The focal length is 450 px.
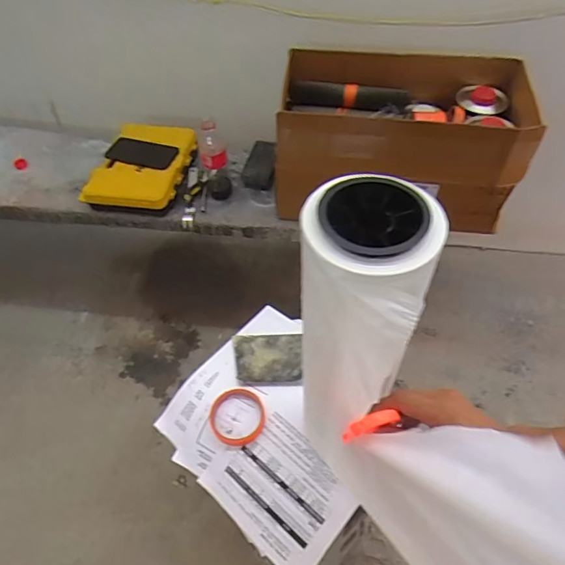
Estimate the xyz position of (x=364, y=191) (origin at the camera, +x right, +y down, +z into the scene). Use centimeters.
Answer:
(6.7, -7.5, 36.4)

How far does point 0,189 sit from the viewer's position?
1.117 metres

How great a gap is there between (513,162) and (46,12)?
1.203m

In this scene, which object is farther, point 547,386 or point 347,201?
point 547,386

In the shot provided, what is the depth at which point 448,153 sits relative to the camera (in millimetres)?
776

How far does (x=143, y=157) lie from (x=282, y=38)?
0.430m

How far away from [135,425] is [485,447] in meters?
0.971

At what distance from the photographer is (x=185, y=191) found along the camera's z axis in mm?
1038

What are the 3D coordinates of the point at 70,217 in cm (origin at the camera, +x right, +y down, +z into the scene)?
(-50.6, -15.5, 106.5)

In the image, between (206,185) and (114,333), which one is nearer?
(206,185)

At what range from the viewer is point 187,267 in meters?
1.398

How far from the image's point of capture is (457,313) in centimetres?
131.7

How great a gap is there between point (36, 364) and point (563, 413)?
1.431 m

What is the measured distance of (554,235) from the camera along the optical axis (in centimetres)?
135.4

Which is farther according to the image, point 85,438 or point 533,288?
point 533,288

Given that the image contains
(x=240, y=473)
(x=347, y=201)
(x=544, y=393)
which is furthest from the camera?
(x=544, y=393)

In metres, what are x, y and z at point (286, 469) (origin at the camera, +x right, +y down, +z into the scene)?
(0.006, 0.282, 0.671)

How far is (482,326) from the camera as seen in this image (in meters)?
1.295

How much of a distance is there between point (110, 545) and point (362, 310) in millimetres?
965

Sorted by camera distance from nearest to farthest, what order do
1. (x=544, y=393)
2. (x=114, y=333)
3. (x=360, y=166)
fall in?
(x=360, y=166) → (x=544, y=393) → (x=114, y=333)

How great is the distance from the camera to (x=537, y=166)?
3.721 feet

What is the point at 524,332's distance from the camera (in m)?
1.280

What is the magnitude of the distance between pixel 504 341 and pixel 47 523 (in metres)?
1.245
